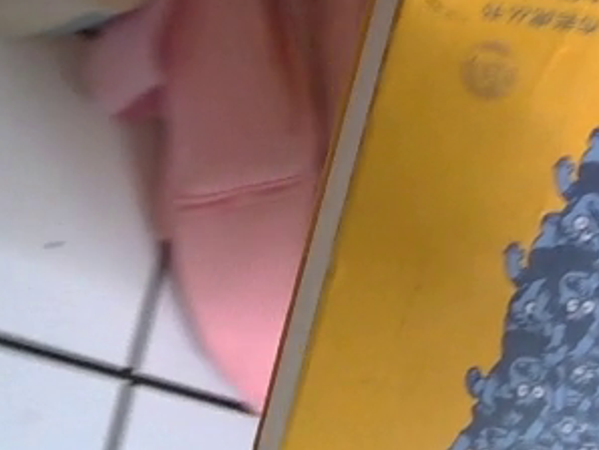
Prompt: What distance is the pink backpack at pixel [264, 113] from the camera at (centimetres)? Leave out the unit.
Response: 23.1

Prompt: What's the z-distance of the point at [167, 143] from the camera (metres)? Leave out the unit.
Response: 0.248

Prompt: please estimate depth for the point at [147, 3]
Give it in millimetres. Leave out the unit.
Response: 228

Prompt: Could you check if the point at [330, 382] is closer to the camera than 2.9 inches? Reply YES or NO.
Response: NO

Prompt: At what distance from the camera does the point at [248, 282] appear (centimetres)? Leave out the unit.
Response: 25.6

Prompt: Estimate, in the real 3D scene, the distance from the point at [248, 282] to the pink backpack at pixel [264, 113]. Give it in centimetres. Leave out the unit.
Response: 5.7

